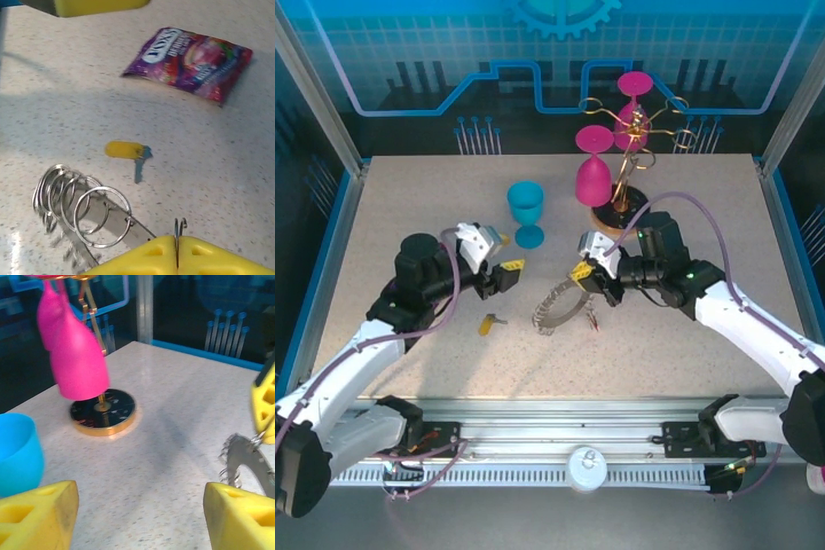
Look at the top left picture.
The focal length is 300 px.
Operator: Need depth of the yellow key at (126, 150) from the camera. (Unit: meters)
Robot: 0.368
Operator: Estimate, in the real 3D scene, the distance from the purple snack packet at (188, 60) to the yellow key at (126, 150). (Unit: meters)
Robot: 0.161
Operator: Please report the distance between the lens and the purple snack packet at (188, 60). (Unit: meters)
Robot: 0.429
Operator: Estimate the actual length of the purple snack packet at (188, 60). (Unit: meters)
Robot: 0.155
